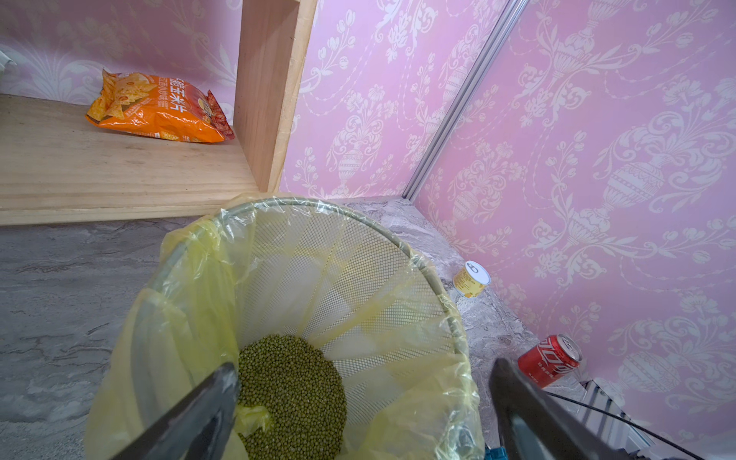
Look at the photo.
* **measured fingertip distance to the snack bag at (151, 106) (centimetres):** 38.6
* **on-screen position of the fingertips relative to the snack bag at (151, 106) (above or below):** below
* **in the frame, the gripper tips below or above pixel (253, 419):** above
